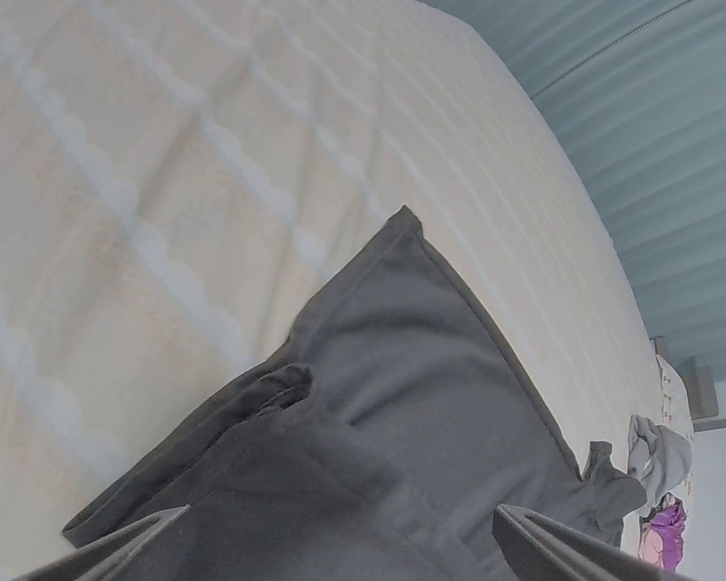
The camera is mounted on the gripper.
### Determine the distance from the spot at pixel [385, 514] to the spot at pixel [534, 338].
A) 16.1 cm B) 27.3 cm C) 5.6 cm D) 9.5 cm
B)

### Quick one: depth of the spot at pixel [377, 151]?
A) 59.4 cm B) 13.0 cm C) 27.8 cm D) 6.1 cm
C)

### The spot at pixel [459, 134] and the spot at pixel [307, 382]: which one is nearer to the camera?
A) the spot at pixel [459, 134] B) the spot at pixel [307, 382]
B)

